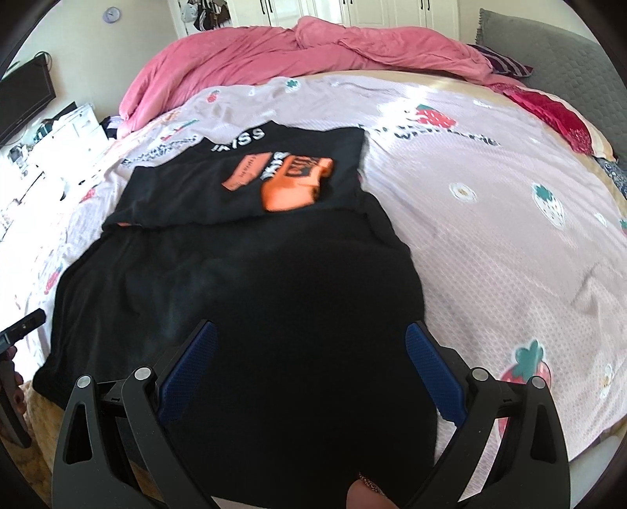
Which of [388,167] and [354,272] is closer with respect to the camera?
[354,272]

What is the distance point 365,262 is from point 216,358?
11.5cm

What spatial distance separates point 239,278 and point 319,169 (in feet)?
0.451

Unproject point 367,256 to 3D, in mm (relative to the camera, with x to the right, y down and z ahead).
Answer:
(36, 0, 155)

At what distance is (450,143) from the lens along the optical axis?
278 millimetres

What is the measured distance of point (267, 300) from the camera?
0.151 meters

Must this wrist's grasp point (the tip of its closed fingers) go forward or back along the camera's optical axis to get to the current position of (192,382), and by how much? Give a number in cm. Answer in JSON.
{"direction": "back", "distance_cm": 5.0}

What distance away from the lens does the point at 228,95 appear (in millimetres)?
586

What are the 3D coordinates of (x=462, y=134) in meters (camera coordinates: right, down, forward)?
(0.248, -0.201, 0.299)

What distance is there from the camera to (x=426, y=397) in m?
0.104

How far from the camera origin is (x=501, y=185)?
0.222 m

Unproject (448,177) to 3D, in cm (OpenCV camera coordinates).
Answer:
(16.1, -9.4, 24.0)

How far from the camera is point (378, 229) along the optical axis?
191 mm

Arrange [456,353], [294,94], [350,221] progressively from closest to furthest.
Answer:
[456,353] → [350,221] → [294,94]

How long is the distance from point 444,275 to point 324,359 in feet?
0.353

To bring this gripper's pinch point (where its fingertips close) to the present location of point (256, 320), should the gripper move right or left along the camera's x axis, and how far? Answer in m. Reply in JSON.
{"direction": "left", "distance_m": 0.036}

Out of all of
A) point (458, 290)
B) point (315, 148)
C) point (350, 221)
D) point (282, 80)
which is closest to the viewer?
point (458, 290)

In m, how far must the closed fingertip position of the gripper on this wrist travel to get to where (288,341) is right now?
0.021

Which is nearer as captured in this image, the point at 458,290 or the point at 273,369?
the point at 273,369

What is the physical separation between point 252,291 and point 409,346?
104mm

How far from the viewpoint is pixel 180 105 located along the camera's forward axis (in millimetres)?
801

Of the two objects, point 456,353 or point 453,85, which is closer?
point 456,353

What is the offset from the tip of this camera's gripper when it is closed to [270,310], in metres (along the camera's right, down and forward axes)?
(-0.027, -0.003, 0.019)

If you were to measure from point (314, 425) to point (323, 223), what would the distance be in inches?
6.02

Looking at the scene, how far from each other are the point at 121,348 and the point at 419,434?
0.232 m

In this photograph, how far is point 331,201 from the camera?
8.79 inches

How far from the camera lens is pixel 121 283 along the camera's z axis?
0.607 ft
